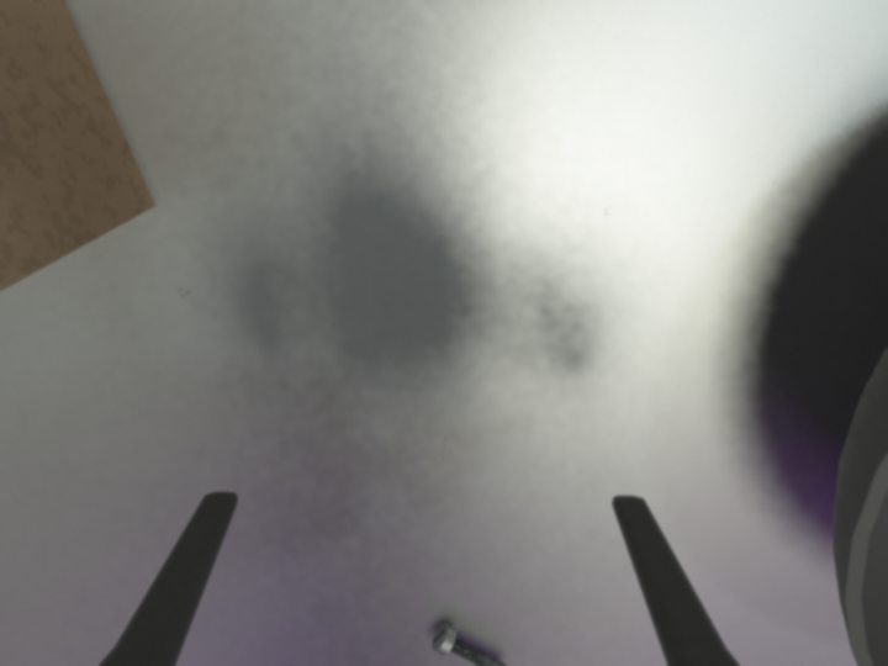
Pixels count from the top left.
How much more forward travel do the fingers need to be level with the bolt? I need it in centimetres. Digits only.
4.1

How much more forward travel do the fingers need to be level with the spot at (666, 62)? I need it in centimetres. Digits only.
4.4

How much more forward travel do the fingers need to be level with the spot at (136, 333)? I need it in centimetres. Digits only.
5.4

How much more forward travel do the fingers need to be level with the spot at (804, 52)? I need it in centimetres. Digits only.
4.2

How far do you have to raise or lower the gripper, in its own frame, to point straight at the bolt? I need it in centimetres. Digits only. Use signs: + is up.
-9.3

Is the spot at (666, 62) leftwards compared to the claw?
No

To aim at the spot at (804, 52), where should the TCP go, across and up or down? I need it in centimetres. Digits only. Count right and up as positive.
8.4, 8.9

